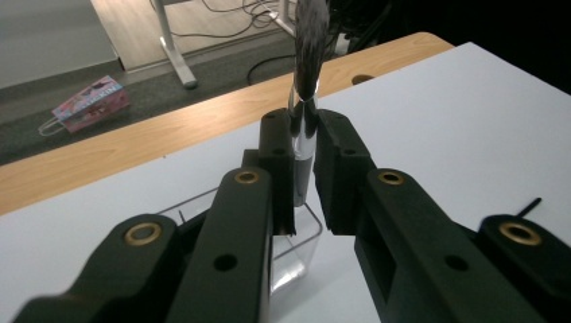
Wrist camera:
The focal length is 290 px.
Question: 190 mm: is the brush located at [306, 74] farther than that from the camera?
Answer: no

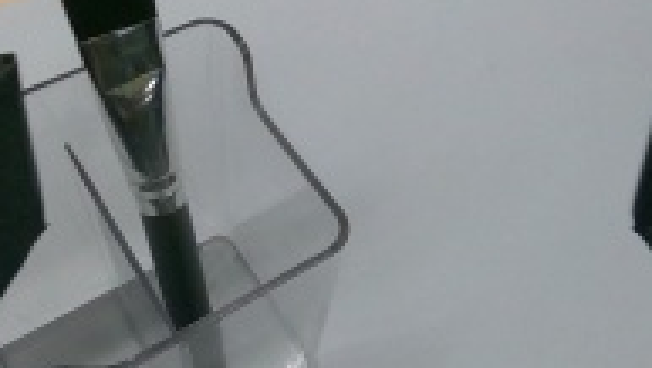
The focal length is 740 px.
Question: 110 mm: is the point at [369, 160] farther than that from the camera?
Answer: yes

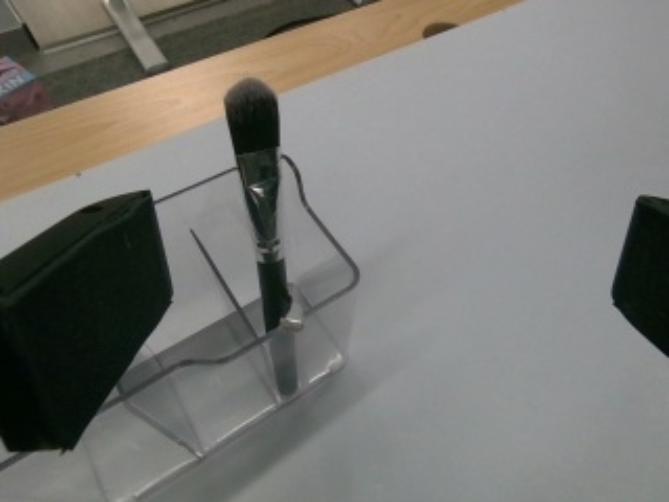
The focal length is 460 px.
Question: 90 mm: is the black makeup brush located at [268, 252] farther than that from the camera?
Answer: yes

